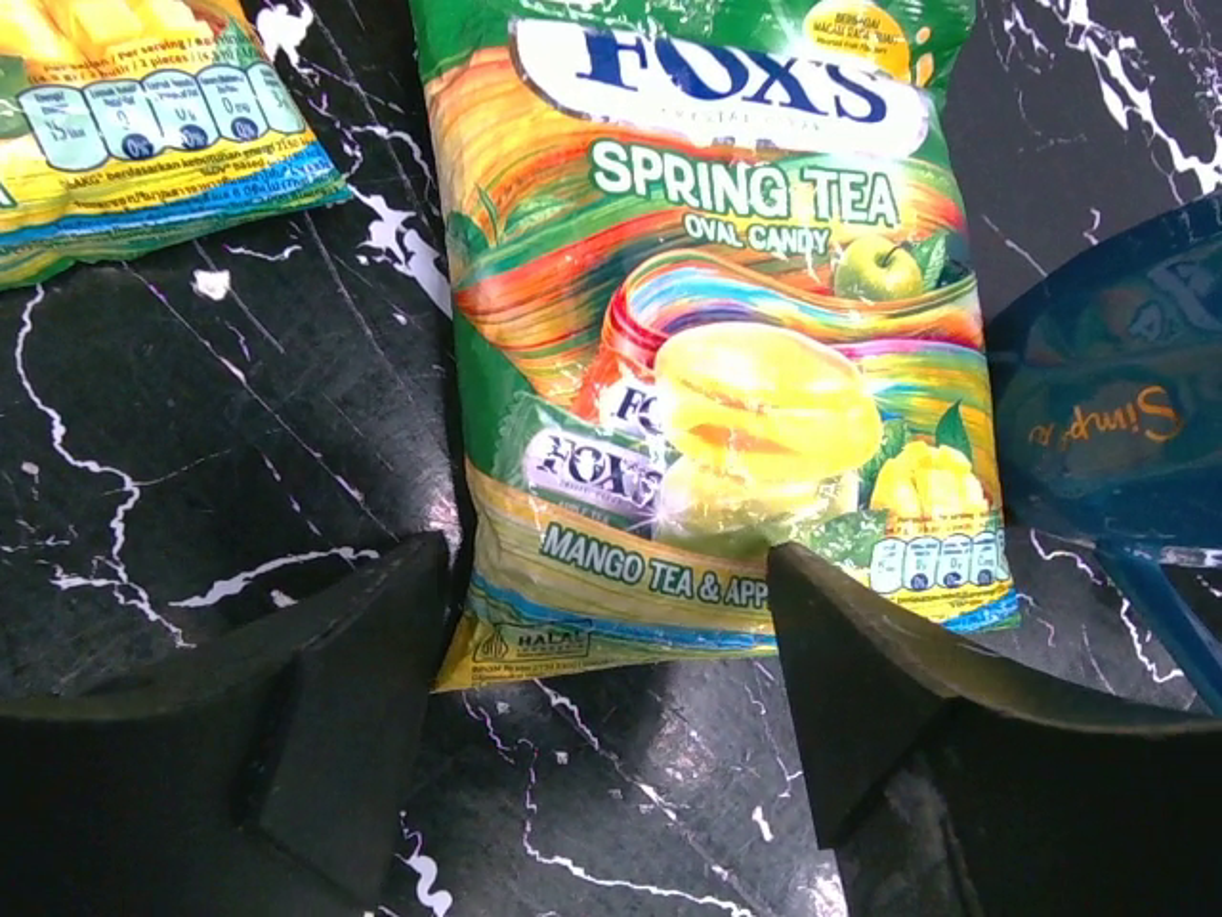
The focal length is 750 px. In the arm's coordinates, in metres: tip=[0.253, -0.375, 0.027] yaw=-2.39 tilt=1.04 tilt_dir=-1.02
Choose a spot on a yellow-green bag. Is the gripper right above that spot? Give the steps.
Yellow-green bag: pixel (707, 325)
Going straight down, the gripper lands at: (604, 562)
Gap right in the picture ~ 0.014 m
Gap up in the picture ~ 0.046 m
Picture right, in the arm's axes = (cos(yaw), sin(yaw)) = (cos(-2.39), sin(-2.39)) = (-0.731, -0.683)
Picture up, in the arm's axes = (-sin(yaw), cos(yaw)) = (0.683, -0.731)
Move = gap right * picture right + gap up * picture up = 0.014 * (-0.731, -0.683) + 0.046 * (0.683, -0.731) = (0.021, -0.043) m
Target = tip + move = (0.253, -0.375) + (0.021, -0.043) = (0.274, -0.418) m
Length of the move = sqrt(0.021**2 + (-0.043)**2) = 0.048 m
Lined up (within 0.02 m)? 0.048 >= 0.02, so no
